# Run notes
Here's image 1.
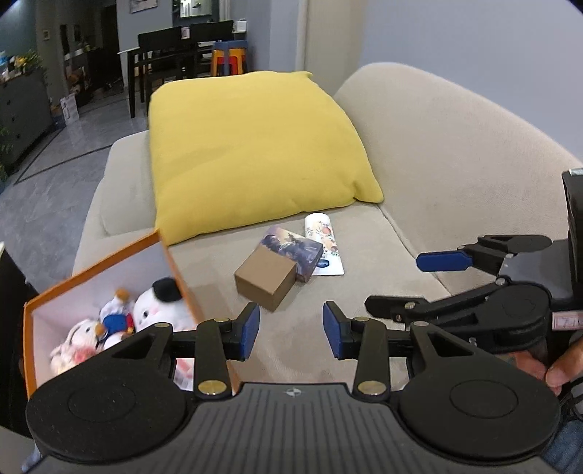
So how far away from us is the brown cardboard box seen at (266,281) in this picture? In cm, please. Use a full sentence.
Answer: The camera is separated from the brown cardboard box seen at (266,281) by 32 centimeters.
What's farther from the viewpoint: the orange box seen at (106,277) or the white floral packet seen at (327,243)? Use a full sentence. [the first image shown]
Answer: In terms of distance to the camera, between the orange box seen at (106,277) and the white floral packet seen at (327,243) the larger belongs to the white floral packet.
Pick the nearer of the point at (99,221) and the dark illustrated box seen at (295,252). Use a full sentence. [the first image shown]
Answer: Checking the point at (99,221) against the dark illustrated box seen at (295,252), the one with less depth is the dark illustrated box seen at (295,252).
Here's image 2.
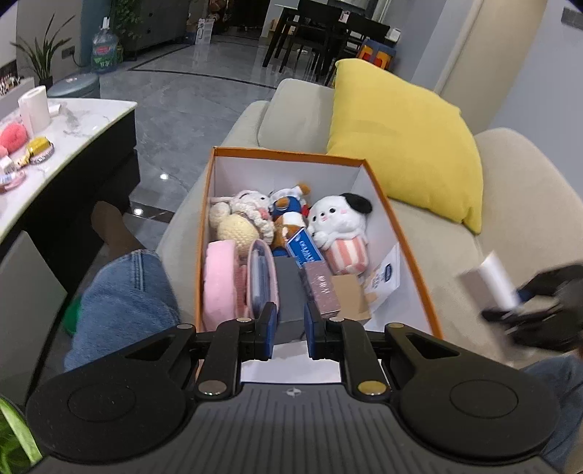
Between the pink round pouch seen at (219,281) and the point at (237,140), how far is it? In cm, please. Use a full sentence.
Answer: The Euclidean distance from the point at (237,140) to the pink round pouch seen at (219,281) measures 49 centimeters.
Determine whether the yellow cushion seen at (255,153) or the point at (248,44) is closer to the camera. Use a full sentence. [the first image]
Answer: Depth-wise, of the yellow cushion seen at (255,153) and the point at (248,44), the nearer is the yellow cushion seen at (255,153).
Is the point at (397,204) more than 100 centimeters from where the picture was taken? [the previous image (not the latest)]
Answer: nope
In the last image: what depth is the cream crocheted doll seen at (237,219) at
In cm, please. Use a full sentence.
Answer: The distance between the lens and the cream crocheted doll seen at (237,219) is 30 centimeters.
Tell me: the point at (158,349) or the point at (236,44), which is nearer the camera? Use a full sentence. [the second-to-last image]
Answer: Of the point at (158,349) and the point at (236,44), the one in front from the camera's view is the point at (158,349).
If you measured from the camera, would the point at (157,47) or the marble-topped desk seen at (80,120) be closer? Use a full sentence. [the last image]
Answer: Comparing how far the point at (157,47) and the marble-topped desk seen at (80,120) are from the camera, the nearer is the marble-topped desk seen at (80,120).
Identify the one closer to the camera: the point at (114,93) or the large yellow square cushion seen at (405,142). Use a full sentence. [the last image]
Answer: Between the point at (114,93) and the large yellow square cushion seen at (405,142), the one closer to the camera is the large yellow square cushion seen at (405,142).
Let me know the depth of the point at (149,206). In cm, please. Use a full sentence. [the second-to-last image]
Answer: The depth of the point at (149,206) is 48 centimeters.
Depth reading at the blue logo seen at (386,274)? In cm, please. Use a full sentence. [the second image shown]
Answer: The blue logo seen at (386,274) appears at a camera distance of 27 centimeters.
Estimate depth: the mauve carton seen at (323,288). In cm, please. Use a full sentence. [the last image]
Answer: From the look of it, the mauve carton seen at (323,288) is 25 centimeters from the camera.
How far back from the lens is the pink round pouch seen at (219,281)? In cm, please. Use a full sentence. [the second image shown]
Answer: From where the picture was taken, the pink round pouch seen at (219,281) is about 20 centimeters away.
